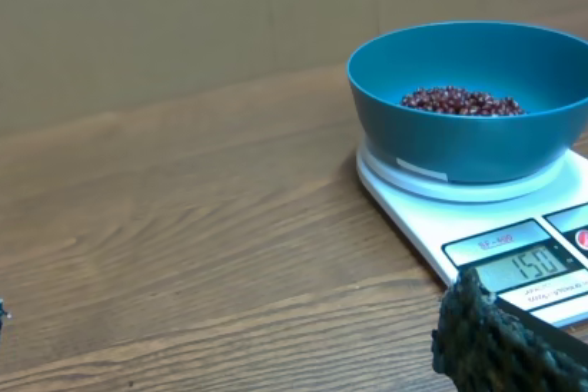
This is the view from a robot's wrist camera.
Where along the depth axis is the blue bowl at pixel 528,63, counting from the camera? In cm, please. No need to be exact. Just the number.
37

Say how far the tool tip is from the white scale at pixel 570,242. In cm, please. No need to be exact. Just the number.
28

Is the blue bowl at pixel 528,63 positioned to the left or right of the gripper in this frame?
right

